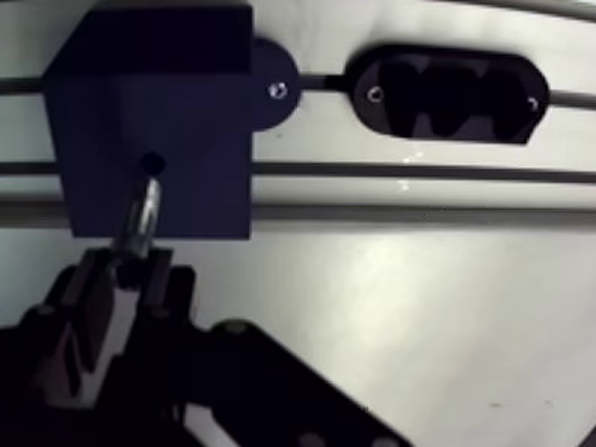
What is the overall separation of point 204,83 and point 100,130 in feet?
0.139

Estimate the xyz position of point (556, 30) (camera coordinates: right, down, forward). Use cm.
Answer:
(13.0, -9.4, 25.5)

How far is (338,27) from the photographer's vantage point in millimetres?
250

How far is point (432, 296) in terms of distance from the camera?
356mm

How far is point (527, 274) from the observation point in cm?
35.0

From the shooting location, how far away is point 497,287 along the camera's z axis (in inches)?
14.05

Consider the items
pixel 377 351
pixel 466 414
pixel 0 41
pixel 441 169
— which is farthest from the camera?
pixel 466 414

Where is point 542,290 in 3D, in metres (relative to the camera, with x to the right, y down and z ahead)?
(0.165, 0.045, 0.362)

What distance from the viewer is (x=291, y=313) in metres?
0.358

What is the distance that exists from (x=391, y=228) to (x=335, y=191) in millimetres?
38

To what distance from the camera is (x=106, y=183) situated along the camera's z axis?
0.696 ft

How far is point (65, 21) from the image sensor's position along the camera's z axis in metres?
0.236

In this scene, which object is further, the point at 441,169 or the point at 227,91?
the point at 441,169

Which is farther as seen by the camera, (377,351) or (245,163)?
(377,351)

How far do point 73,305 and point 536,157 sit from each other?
0.262 metres

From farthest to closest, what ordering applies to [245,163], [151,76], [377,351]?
[377,351], [245,163], [151,76]

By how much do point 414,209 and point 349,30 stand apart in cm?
11.4

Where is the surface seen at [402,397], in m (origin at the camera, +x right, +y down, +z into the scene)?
(0.082, 0.134, 0.431)

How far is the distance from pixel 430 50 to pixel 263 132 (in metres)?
0.091

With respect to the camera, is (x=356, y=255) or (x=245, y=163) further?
(x=356, y=255)

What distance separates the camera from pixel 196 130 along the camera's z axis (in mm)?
201

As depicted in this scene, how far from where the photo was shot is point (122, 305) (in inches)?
13.71

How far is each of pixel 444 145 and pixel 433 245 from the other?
62 mm
